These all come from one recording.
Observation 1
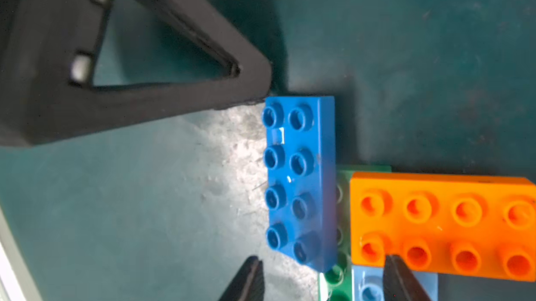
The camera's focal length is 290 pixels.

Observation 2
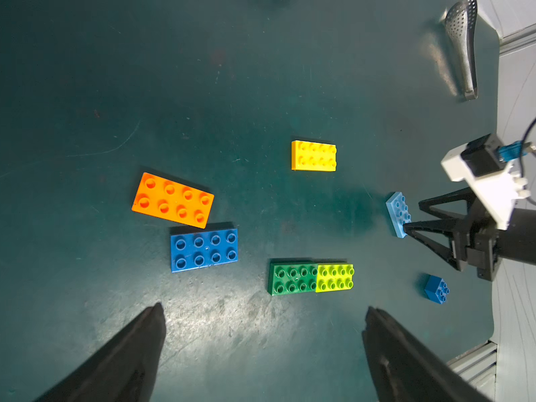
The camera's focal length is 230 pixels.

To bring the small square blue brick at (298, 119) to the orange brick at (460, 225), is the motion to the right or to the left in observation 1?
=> right
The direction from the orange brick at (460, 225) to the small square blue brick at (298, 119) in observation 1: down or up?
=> up
